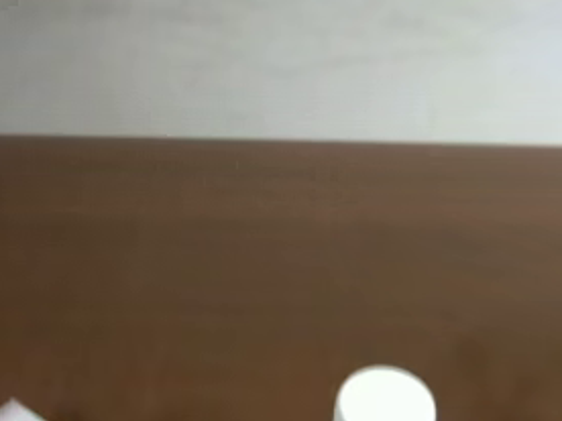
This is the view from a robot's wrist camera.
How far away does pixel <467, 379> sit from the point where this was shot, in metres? around 0.360 metres
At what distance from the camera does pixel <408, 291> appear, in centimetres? around 43.2 centimetres
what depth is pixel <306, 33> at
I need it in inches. around 23.5 inches
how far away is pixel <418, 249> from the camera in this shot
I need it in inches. around 18.8 inches
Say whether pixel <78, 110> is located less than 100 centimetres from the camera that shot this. yes
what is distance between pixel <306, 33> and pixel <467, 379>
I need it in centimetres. around 35.7 centimetres
